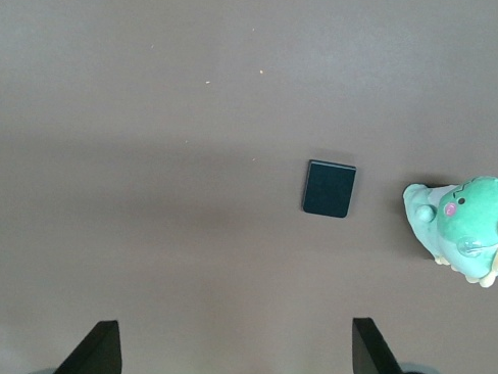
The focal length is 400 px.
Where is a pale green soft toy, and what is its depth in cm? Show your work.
Position in the image: (471, 224)
Edges: (464, 183), (475, 282)
Span in the image = √((475 − 464)² + (282 − 183)²) = 100 px
Real span ≈ 12.3 cm
Distance = focal length × real span ÷ span in the image = 400 × 12.3 ÷ 100 = 49.2 cm
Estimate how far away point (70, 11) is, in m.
0.591
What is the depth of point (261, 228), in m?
0.648
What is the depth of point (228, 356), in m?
0.703
